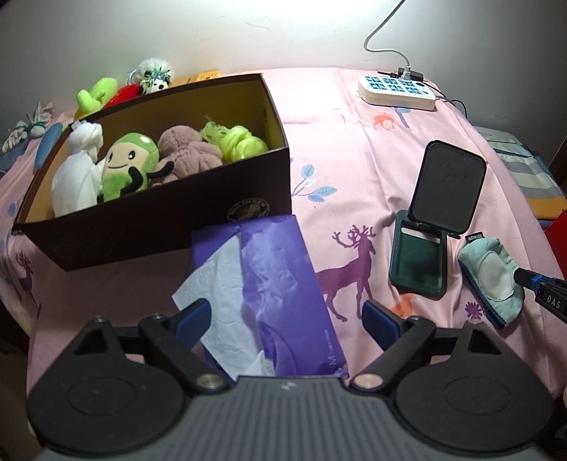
(1) Need the farther of pixel [200, 177] and pixel [479, 101] from the camera.
A. pixel [479, 101]
B. pixel [200, 177]
Solution: A
(2) What's the distance between pixel [488, 257] and pixel [200, 177]?
A. 0.81 m
B. 0.51 m
C. 0.33 m
D. 1.26 m
Solution: C
(3) What's the straight distance from pixel [305, 272] over to pixel [106, 211]?
A. 0.18 m
B. 0.34 m
C. 0.10 m
Solution: A
(4) How much distance separates the camera from pixel [305, 272]?
A. 0.07 m
B. 0.04 m
C. 0.12 m
D. 0.21 m
Solution: D
(5) Estimate, in the real 3D scene, the distance from pixel [234, 177] to pixel [479, 101].
A. 0.26 m
B. 0.92 m
C. 0.60 m
D. 0.40 m
Solution: B
(6) Pick the nearer of pixel [456, 137] and pixel [106, 211].
A. pixel [456, 137]
B. pixel [106, 211]
Solution: B
(7) Depth estimate for pixel [234, 177], please.
A. 0.32 m
B. 0.23 m
Solution: B
